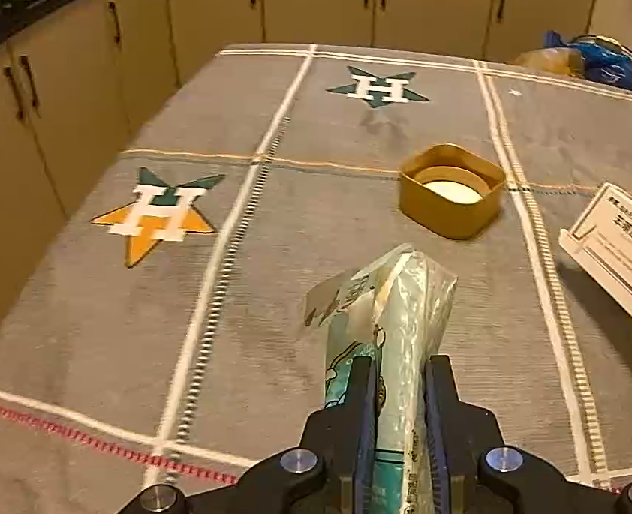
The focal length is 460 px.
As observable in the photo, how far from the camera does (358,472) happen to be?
0.073 metres

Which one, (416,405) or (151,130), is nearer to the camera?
(416,405)

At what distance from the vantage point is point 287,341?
247mm

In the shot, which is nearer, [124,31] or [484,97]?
[484,97]

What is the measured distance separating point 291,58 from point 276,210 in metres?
0.298

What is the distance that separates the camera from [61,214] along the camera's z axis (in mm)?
1090

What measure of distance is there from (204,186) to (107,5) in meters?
1.121

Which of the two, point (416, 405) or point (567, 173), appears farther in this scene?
point (567, 173)

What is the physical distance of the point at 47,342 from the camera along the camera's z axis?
0.246 meters

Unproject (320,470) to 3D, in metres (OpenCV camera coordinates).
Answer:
(0.000, 0.035, 0.071)

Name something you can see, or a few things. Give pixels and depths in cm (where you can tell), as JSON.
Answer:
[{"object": "tan square cup", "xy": [454, 190]}, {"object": "grey tablecloth", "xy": [270, 232], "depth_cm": 31.1}]

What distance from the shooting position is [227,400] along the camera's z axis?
0.222 m

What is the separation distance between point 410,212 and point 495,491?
26.2 cm

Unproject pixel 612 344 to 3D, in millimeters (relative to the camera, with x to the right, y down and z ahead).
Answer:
(175, 54, 231)

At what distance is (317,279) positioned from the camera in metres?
0.278

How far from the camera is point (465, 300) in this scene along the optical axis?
26.2 centimetres

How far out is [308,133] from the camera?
40.2 centimetres

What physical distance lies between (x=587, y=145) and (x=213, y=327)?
1.259ft
